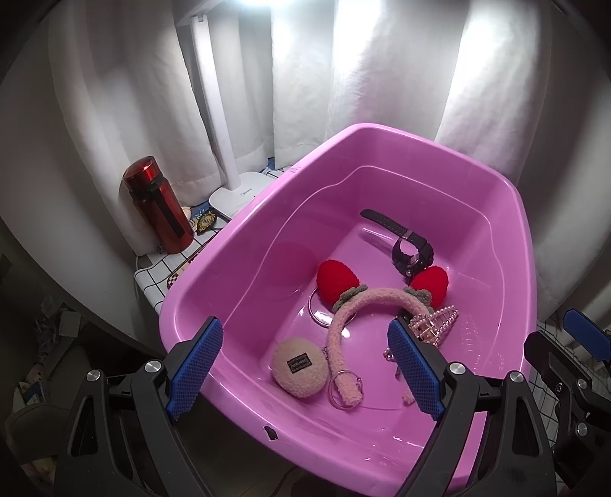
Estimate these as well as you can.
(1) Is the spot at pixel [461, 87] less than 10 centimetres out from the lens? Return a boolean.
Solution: false
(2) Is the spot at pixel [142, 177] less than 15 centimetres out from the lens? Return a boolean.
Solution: false
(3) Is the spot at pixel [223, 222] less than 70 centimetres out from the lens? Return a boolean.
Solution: true
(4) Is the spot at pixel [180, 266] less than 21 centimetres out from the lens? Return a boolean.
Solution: false
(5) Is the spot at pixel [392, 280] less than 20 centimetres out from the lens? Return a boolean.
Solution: false
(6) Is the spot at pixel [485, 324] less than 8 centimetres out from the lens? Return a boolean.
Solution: false
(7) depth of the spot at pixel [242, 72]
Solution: 33.2 centimetres
